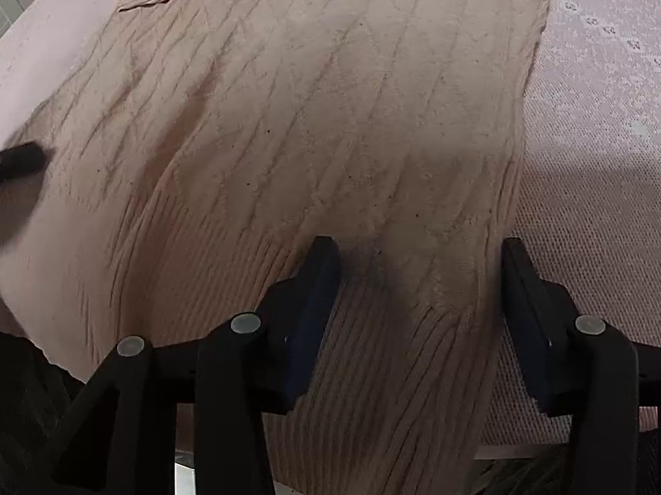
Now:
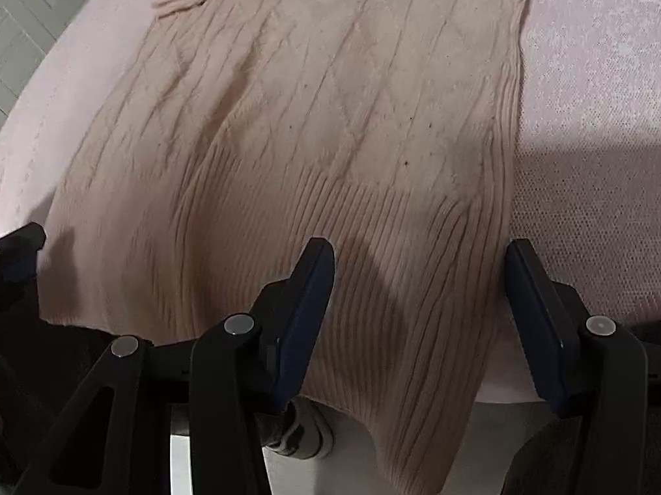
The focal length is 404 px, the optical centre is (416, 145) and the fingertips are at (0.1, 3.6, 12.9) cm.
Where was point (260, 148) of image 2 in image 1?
[211, 200]
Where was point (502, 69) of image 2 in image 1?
[505, 146]
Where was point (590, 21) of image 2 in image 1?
[602, 88]
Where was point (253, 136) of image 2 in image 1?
[203, 184]
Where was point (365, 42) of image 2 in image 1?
[342, 82]
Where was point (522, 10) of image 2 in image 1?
[529, 67]
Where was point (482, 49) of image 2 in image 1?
[482, 115]
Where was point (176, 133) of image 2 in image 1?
[119, 158]
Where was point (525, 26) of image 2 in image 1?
[530, 87]
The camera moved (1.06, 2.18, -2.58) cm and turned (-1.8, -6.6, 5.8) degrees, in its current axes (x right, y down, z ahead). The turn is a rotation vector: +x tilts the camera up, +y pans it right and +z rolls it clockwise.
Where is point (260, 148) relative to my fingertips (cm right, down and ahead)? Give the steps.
Match in image 1: (211, 200)
Lens distortion: too large to triangulate
Estimated depth ≈ 16.9 cm
Right of the camera ≈ -6.9 cm
Down from the camera ≈ 0.1 cm
Offset = (right, down, depth) − fingertips = (-6.9, 0.1, 16.9) − (0.1, 3.6, 12.9) = (-7.0, -3.5, 4.0) cm
Between the fingers? no
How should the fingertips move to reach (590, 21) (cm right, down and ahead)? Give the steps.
Match in image 1: (602, 88)
Lens distortion: too large to triangulate
Estimated depth ≈ 17.4 cm
Right of the camera ≈ 8.4 cm
Down from the camera ≈ -6.0 cm
Offset = (right, down, depth) − fingertips = (8.4, -6.0, 17.4) − (0.1, 3.6, 12.9) = (8.3, -9.6, 4.5) cm
Between the fingers? no
